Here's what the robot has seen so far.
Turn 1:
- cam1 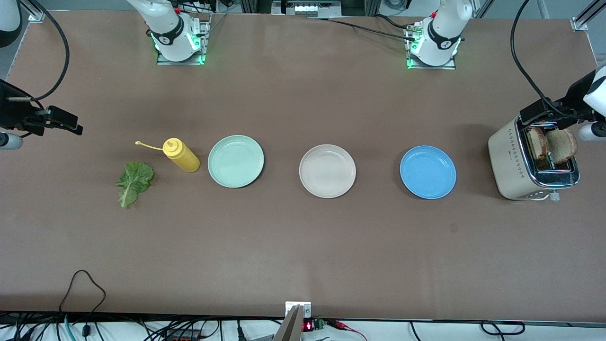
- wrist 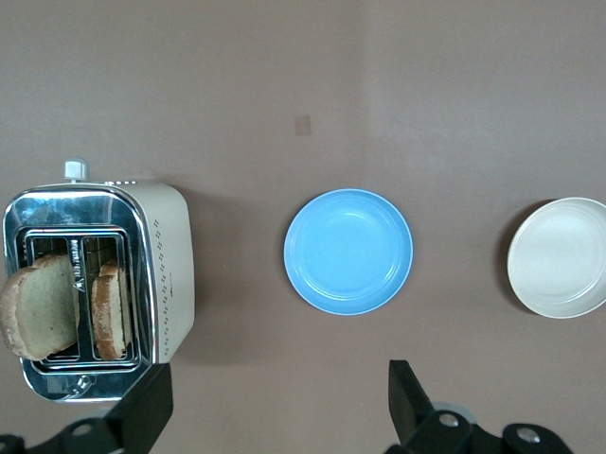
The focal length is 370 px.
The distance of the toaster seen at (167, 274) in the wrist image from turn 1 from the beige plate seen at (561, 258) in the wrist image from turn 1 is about 59.1 cm.
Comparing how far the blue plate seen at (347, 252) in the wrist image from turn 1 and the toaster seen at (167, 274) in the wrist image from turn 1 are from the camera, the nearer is the toaster.
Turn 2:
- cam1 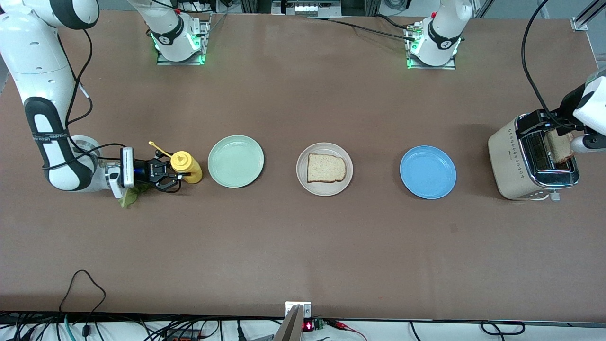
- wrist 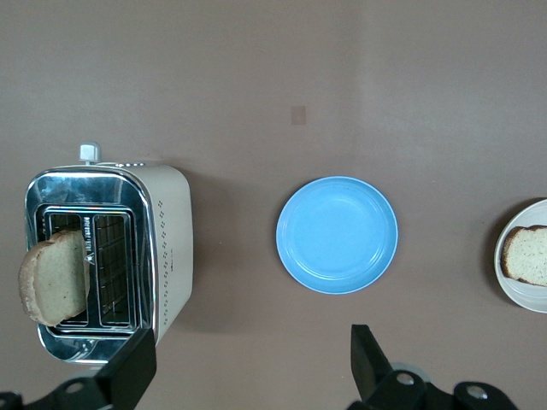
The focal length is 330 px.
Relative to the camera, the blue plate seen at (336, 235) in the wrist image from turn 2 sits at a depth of 55.5 cm.
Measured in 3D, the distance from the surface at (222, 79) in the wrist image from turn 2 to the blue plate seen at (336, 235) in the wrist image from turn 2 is 31.4 cm.
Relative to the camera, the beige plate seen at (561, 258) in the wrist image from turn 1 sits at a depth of 57.9 cm.
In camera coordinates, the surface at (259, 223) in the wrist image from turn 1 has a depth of 57.3 cm.
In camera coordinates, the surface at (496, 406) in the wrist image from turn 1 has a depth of 63.4 cm.
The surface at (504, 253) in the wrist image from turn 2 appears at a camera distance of 54.3 cm.
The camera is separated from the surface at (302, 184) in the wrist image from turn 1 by 56.7 cm.
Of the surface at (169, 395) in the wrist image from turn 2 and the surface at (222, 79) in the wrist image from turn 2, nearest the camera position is the surface at (222, 79) in the wrist image from turn 2.
